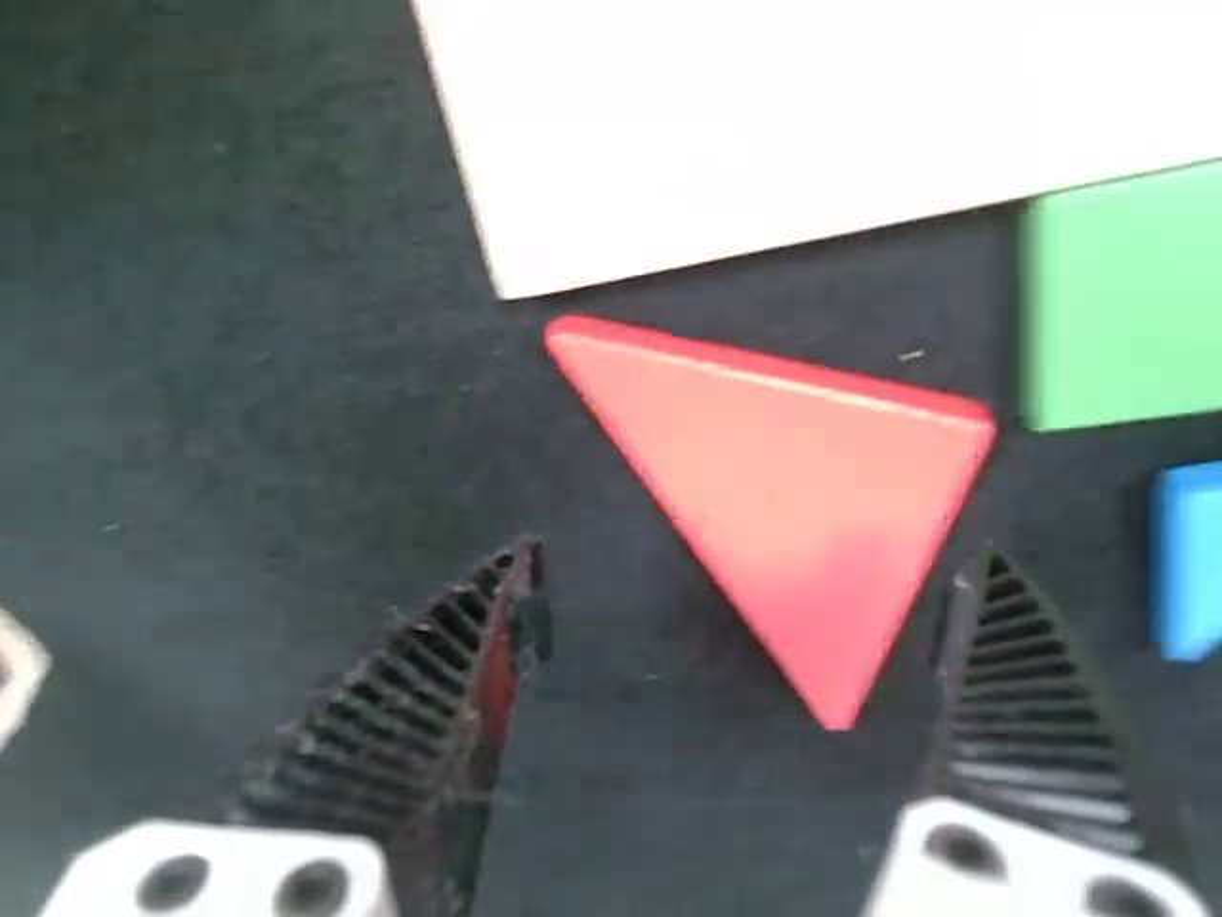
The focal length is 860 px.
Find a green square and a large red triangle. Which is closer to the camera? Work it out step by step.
Green square: at (1129, 289), depth ~ 12.4 cm
Large red triangle: at (802, 495), depth ~ 14.8 cm
Comparison: 12.4 < 14.8
Answer: green square
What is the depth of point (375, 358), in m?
0.151
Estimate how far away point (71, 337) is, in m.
0.155
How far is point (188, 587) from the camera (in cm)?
18.2
